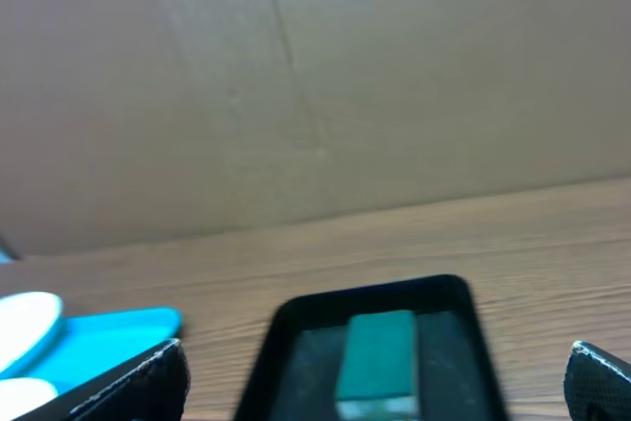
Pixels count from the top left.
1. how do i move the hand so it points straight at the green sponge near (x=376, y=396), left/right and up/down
Move the gripper 0.000 meters to the right and 0.159 meters down.
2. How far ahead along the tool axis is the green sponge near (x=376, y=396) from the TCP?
About 0.129 meters.
